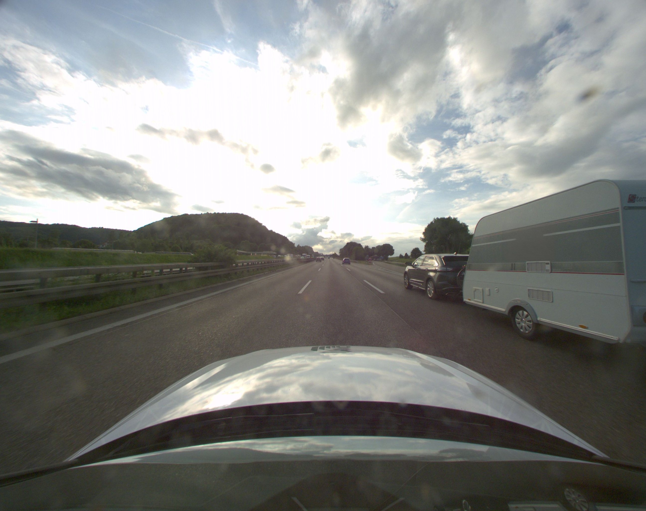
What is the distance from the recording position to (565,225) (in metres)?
3.62

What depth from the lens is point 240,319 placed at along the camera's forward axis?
6122 millimetres

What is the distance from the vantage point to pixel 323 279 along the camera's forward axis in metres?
17.2

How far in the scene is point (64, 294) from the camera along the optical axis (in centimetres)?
598

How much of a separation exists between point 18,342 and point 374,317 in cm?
706

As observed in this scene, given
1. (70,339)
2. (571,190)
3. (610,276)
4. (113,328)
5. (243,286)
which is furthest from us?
(243,286)

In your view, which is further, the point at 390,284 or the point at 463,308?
the point at 390,284

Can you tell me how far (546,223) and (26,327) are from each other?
10078 millimetres

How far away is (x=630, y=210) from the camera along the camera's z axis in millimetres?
2836

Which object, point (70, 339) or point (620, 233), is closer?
point (620, 233)

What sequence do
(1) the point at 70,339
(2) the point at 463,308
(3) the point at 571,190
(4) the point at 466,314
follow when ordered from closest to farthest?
(3) the point at 571,190 < (1) the point at 70,339 < (4) the point at 466,314 < (2) the point at 463,308

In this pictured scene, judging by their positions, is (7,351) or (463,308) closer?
(7,351)

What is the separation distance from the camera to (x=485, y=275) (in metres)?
5.69

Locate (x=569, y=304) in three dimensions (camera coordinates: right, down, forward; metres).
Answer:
(3.55, 0.73, 3.55)

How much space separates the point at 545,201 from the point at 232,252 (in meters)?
15.7

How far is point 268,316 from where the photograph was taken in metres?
6.31

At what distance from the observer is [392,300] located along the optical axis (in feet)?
27.4

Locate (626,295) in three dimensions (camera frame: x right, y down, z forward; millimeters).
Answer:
(3561, 490, 2878)

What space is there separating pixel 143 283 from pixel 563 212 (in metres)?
11.3

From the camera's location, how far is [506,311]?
485cm

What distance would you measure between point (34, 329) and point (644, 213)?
10167 mm

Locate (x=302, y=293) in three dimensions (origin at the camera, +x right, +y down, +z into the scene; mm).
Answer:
(-1051, 1653, 10335)

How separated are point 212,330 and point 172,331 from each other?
816 mm
